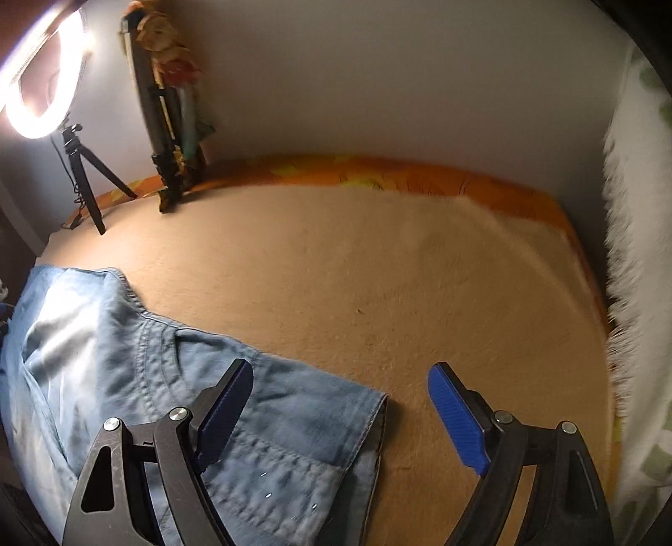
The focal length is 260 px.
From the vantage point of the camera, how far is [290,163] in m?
0.300

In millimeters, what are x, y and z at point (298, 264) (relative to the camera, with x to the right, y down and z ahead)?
(-32, -21, 205)

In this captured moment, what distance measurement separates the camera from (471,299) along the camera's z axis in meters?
0.175

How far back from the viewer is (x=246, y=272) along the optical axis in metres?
0.205

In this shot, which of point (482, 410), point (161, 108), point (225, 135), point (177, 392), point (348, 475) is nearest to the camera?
point (482, 410)

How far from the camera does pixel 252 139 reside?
0.298 metres

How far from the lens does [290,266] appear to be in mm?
204

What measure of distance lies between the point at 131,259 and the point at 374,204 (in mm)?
285

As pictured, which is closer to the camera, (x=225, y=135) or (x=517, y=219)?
(x=517, y=219)

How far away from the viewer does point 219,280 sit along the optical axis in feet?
0.668

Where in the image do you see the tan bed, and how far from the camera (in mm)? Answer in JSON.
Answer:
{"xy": [378, 273], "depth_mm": 194}

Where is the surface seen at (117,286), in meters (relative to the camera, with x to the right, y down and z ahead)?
(-0.210, -0.004, 0.179)

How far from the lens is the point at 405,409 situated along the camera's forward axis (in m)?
0.139

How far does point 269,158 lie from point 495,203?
29.0cm

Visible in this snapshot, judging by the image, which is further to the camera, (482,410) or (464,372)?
(464,372)

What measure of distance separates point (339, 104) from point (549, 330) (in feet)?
1.017

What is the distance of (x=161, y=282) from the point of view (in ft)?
0.687
